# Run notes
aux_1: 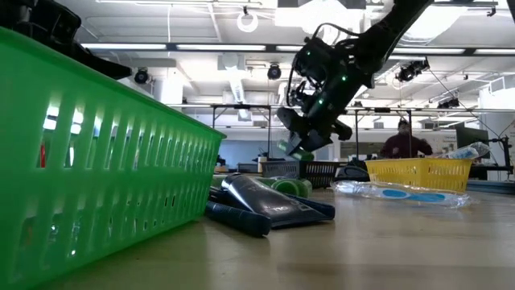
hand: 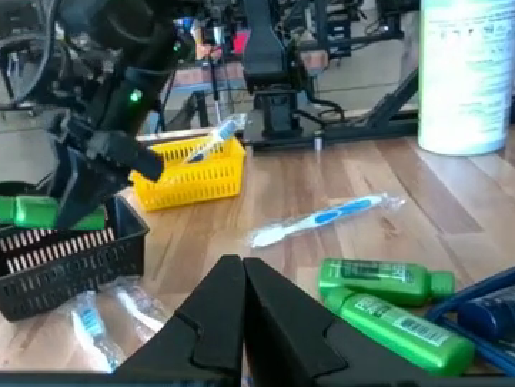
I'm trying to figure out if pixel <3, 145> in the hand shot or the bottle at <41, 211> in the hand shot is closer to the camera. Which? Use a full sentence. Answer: In the depth comparison of pixel <3, 145> in the hand shot and the bottle at <41, 211> in the hand shot, the closer one is the bottle at <41, 211> in the hand shot.
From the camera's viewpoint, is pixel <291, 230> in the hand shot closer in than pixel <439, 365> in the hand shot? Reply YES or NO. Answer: NO
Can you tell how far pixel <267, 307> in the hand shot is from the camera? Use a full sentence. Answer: Pixel <267, 307> in the hand shot appears at a camera distance of 7.9 cm.
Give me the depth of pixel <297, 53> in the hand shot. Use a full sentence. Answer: From where the picture was taken, pixel <297, 53> in the hand shot is about 70.5 cm away.
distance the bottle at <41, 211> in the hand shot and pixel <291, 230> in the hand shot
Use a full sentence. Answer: distance from the bottle at <41, 211> in the hand shot to pixel <291, 230> in the hand shot is roughly 24.8 cm
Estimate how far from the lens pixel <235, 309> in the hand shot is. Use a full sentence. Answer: The camera is separated from pixel <235, 309> in the hand shot by 7.7 cm.
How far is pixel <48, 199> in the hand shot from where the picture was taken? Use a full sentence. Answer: From the lens, pixel <48, 199> in the hand shot is about 39.6 cm away.
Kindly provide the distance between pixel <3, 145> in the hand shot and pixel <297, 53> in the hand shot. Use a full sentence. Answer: The estimated distance from pixel <297, 53> in the hand shot to pixel <3, 145> in the hand shot is 459.1 cm.
